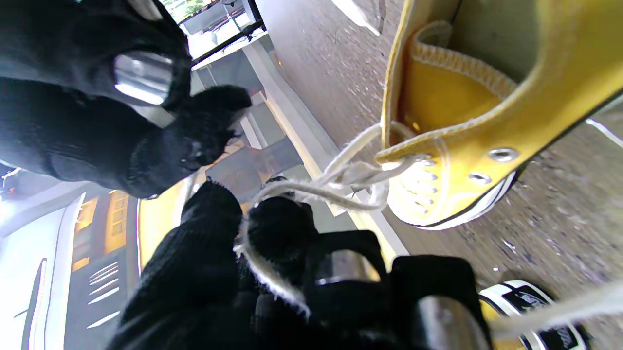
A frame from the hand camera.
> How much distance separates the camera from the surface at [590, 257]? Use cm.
About 12.7 cm
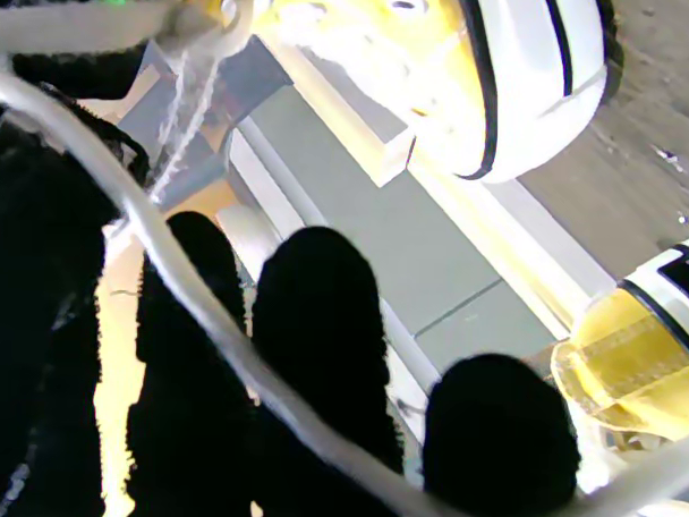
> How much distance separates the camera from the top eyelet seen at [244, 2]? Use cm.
About 12.3 cm
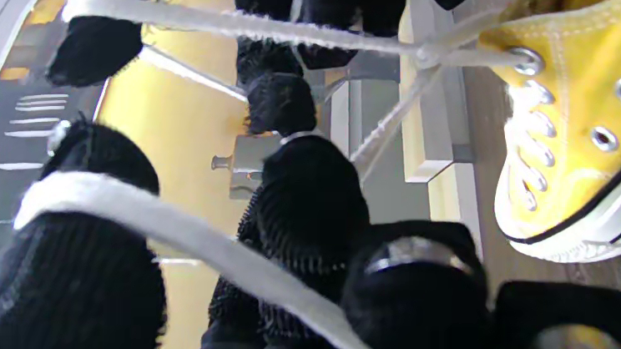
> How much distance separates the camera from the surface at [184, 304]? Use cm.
About 55.5 cm
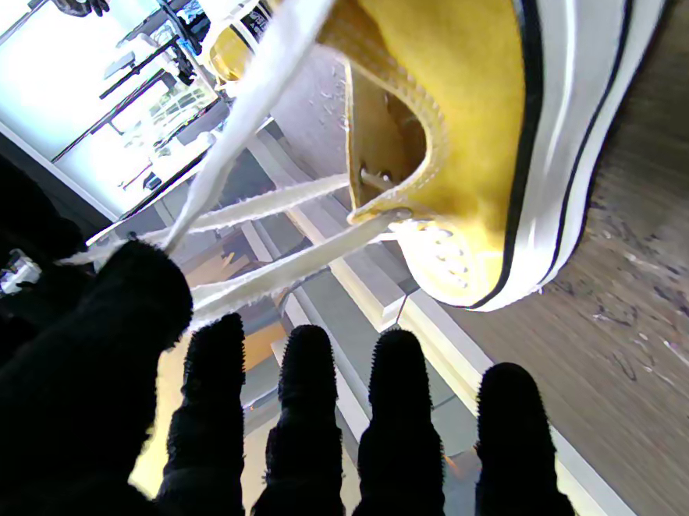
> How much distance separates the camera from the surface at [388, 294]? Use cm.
About 61.9 cm
